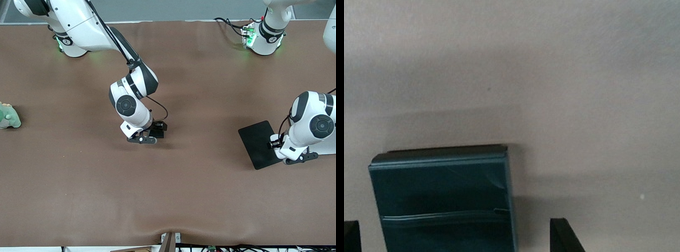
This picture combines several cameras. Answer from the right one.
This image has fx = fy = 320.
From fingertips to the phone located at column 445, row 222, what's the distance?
From the end effector fingertips to the phone located at column 445, row 222 it is 0.6 cm.
